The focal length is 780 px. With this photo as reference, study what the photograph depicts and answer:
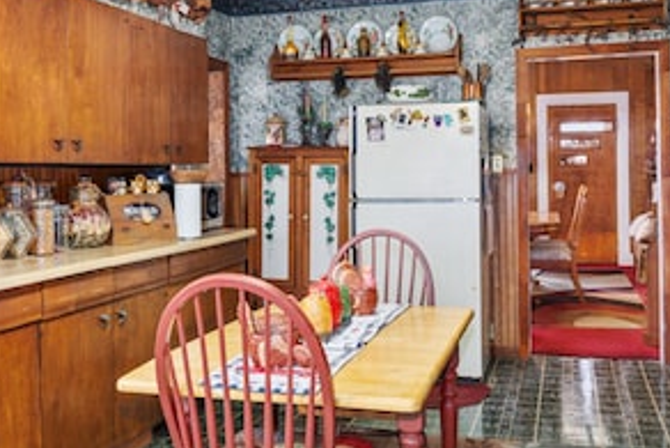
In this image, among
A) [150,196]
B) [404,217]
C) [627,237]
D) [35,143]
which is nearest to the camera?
[35,143]

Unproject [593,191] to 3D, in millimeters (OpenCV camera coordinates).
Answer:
(3227, -416, 9752)

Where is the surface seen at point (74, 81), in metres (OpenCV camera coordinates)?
(-1.19, -0.66, 3.54)

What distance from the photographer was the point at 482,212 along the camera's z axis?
4.99 m

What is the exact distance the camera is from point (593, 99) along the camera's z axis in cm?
954

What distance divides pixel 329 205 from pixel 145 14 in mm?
1801

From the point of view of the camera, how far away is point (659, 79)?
5071 millimetres

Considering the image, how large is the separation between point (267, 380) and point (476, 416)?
2.57 meters

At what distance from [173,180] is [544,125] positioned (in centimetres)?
641

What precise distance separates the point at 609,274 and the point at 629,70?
2442 millimetres

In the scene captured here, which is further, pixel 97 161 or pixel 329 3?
pixel 329 3

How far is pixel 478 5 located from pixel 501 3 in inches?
6.2

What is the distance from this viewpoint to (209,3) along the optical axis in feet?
15.6

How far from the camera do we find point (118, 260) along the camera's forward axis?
340 cm

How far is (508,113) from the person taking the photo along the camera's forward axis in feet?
17.7

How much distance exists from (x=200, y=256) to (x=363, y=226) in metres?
1.19

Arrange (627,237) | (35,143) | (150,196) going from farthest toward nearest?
(627,237) → (150,196) → (35,143)

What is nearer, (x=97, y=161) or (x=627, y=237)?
(x=97, y=161)

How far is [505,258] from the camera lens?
543 cm

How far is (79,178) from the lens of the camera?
13.4 feet

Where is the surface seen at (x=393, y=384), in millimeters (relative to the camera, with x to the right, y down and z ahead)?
(151, 410, 2045)

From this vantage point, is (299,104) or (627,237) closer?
(299,104)

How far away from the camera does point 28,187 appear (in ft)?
11.7
